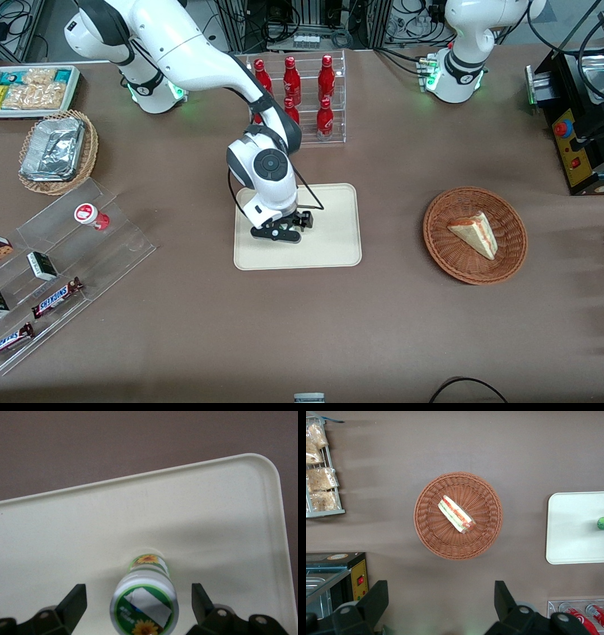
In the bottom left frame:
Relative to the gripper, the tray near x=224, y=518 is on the right.
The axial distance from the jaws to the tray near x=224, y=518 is 68 mm.
